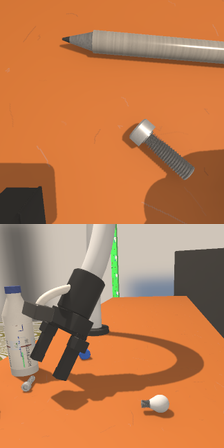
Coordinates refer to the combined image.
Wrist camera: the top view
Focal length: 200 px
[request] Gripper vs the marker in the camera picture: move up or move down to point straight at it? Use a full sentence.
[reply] In the wrist camera frame, the gripper points at the marker by going up.
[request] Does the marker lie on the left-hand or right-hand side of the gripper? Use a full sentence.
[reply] The side of the gripper that the marker is on is the right.
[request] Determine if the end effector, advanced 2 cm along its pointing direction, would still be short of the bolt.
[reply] yes
